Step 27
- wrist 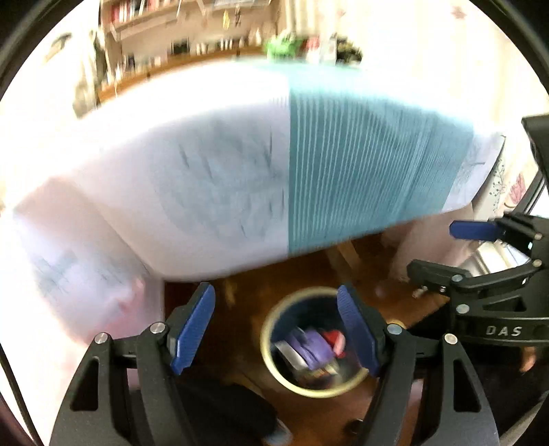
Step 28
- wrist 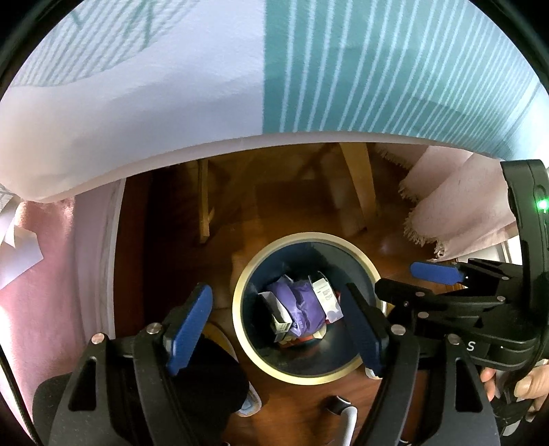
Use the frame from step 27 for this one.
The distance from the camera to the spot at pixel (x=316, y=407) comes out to 44.4cm.
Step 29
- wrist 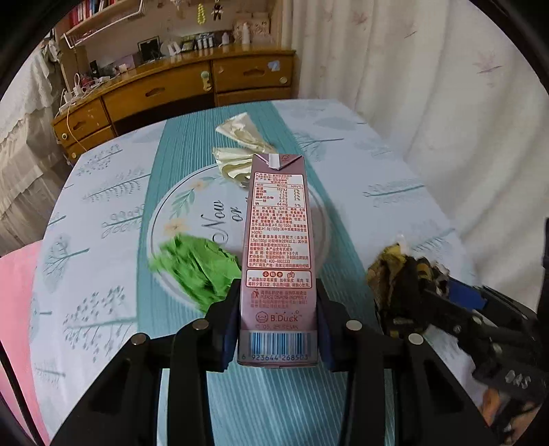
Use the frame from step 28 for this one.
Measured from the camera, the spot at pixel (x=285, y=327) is 39.5cm away.
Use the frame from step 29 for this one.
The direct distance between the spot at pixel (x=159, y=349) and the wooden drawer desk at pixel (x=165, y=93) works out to 90.9cm.
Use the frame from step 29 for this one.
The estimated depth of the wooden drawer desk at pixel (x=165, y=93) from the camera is 62.9cm.
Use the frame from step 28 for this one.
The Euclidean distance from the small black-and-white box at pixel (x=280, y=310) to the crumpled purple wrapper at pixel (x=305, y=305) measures 5.3cm.
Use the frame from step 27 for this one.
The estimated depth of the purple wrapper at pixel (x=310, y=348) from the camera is 46.7cm.
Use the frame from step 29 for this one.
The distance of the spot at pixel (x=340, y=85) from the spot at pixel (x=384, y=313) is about 60.8cm.
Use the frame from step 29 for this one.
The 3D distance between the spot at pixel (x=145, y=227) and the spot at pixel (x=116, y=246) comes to 4.5cm.
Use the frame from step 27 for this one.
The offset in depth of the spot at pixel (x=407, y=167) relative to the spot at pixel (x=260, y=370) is -38.8cm.
